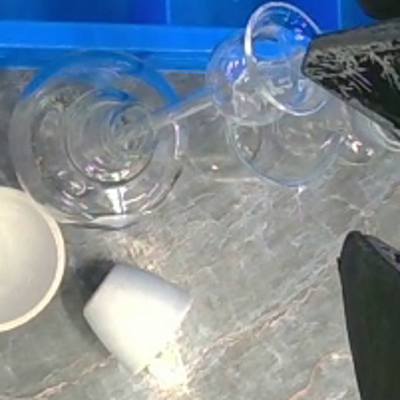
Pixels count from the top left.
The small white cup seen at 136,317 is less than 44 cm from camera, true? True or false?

True

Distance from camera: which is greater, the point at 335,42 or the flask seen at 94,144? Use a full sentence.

Between the point at 335,42 and the flask seen at 94,144, the greater distance from the camera belongs to the flask seen at 94,144.

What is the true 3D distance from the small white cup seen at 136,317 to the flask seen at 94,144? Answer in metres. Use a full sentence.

Between the small white cup seen at 136,317 and the flask seen at 94,144, the distance is 0.081 m.

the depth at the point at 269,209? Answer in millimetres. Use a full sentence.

The range from the camera to the point at 269,209 is 413 mm.

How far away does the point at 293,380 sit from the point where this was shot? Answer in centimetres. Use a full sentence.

The point at 293,380 appears at a camera distance of 42.0 cm.

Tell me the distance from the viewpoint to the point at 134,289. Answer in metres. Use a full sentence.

Looking through the camera, the point at 134,289 is about 0.356 m away.

